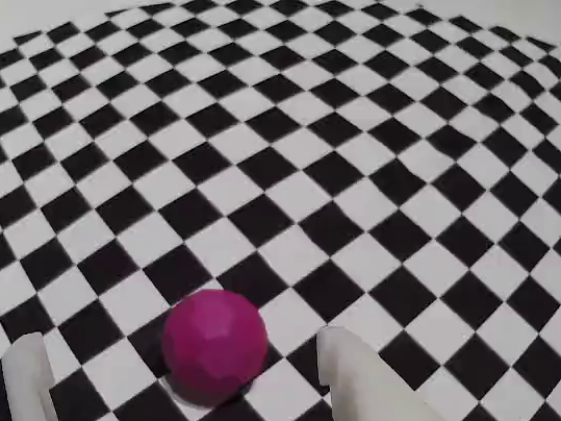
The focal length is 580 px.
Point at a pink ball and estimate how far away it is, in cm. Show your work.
Location: (215, 345)
Opposite edges: (164, 361), (266, 331)
Size in pixels = sqrt((266 - 164)^2 + (361 - 331)^2) = 106 px
True size: about 3.3 cm
Depth = focal length * true size / size in pixels = 580 * 3.3 / 106 = 18.1 cm
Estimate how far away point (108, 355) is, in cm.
19.4
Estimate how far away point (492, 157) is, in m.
0.252
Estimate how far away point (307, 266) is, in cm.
21.7
